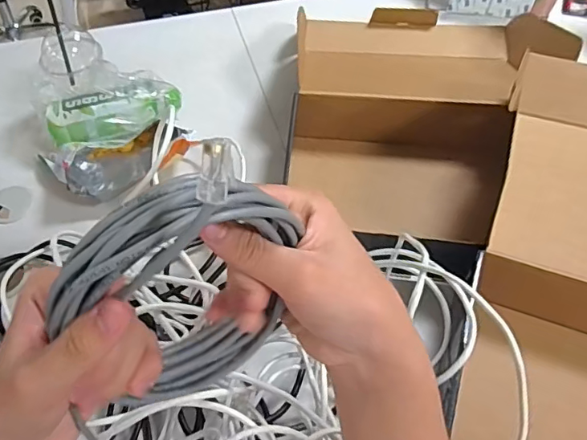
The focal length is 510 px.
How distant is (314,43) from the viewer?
0.905 metres

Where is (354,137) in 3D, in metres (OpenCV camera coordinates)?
(0.078, -0.115, 0.741)

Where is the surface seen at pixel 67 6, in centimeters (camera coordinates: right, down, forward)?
(-86.4, -81.7, 182.1)

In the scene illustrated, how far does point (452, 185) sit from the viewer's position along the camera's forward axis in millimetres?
716

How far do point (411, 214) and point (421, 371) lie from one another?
0.420 meters

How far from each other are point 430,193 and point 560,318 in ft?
0.680

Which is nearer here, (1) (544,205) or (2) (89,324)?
(2) (89,324)

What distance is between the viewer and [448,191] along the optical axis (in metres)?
0.710

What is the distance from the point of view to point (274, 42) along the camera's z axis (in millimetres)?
931

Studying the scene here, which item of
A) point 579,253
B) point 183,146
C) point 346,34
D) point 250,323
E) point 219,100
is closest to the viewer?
point 250,323

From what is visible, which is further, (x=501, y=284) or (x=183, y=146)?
(x=183, y=146)

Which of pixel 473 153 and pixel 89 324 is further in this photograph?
pixel 473 153

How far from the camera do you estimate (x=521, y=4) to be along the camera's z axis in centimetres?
97.5

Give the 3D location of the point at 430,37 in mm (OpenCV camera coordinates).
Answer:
(224, -312, 931)

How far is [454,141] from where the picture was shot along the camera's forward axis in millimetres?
722

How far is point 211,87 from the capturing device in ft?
2.639

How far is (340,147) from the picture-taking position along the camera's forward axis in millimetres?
746

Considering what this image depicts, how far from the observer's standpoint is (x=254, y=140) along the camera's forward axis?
0.751 m

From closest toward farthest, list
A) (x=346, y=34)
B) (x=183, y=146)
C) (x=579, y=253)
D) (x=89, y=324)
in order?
(x=89, y=324)
(x=579, y=253)
(x=183, y=146)
(x=346, y=34)

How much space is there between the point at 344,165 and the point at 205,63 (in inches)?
11.81

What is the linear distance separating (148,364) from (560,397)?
464mm

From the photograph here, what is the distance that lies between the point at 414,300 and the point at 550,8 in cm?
79.0

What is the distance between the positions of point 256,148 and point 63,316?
0.556m
